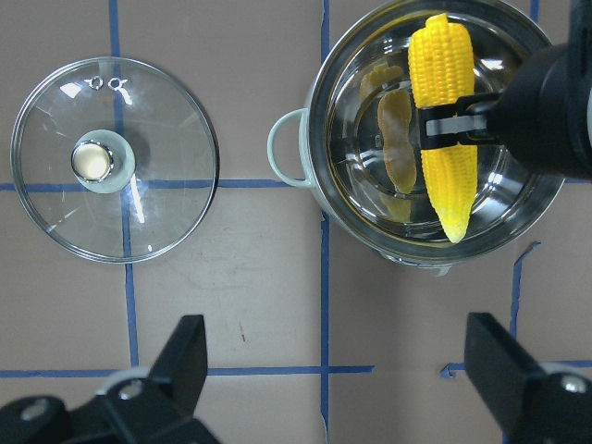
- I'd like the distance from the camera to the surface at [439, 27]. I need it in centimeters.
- 32.2 centimeters
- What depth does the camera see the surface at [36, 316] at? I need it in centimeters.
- 52.4 centimeters
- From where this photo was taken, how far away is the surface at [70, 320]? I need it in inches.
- 20.7 inches
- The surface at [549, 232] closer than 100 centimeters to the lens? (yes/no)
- yes
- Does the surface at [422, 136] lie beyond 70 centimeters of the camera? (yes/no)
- no
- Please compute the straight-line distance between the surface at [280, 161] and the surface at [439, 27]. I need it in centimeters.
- 23.6 centimeters
